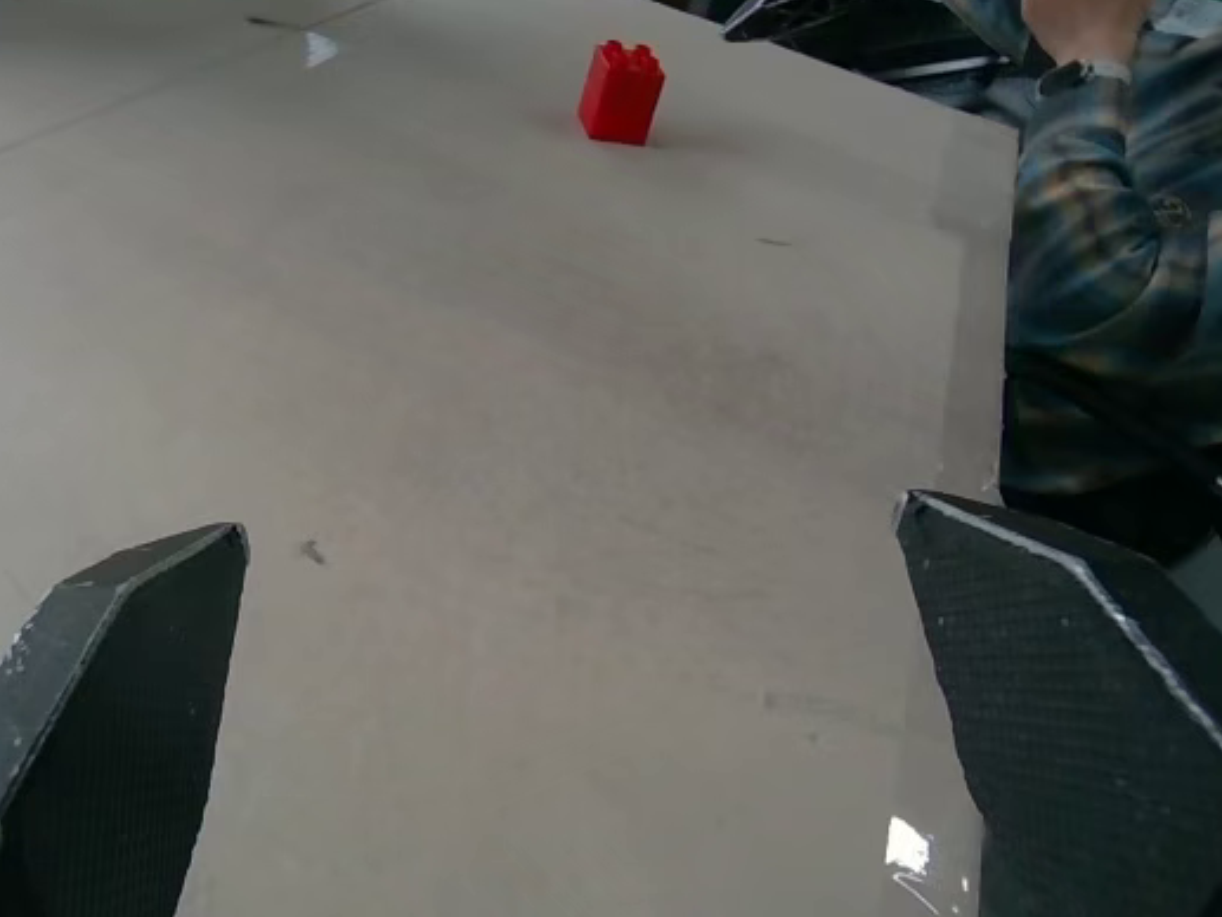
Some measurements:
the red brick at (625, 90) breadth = 3.9 cm.
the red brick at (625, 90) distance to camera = 44.9 cm.
